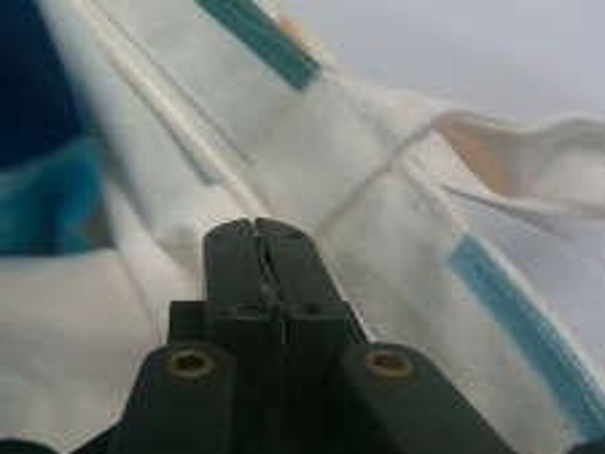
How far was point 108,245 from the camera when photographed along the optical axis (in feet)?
0.454

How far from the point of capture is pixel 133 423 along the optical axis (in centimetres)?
5.9

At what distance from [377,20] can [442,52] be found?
31 millimetres

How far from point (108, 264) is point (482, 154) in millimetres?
127

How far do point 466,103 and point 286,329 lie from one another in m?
0.183

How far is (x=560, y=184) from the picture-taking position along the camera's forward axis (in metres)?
0.201

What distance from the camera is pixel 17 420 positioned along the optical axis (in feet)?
0.443

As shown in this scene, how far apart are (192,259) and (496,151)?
0.360 ft

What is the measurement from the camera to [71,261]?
0.132 metres

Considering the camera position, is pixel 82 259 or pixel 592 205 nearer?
pixel 82 259

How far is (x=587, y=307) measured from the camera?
0.656ft

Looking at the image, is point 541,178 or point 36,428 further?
point 541,178

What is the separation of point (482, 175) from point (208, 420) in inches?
6.48

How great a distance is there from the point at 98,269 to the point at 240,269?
5.7cm

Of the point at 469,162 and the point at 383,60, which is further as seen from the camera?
the point at 383,60

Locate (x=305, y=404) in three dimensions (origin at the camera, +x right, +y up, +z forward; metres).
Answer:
(0.000, -0.024, 0.080)

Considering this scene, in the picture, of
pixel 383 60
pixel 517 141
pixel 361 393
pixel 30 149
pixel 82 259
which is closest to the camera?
pixel 361 393

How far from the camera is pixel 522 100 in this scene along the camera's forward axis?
244 mm

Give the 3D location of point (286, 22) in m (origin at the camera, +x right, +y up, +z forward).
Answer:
(-0.008, 0.087, 0.253)

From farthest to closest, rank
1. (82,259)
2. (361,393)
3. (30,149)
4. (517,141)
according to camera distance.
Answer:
(517,141) > (82,259) > (30,149) > (361,393)

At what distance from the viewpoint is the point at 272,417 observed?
0.080 metres

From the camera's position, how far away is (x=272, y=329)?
3.13 inches

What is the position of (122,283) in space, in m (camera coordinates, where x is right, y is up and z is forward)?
(-0.043, -0.014, 0.135)
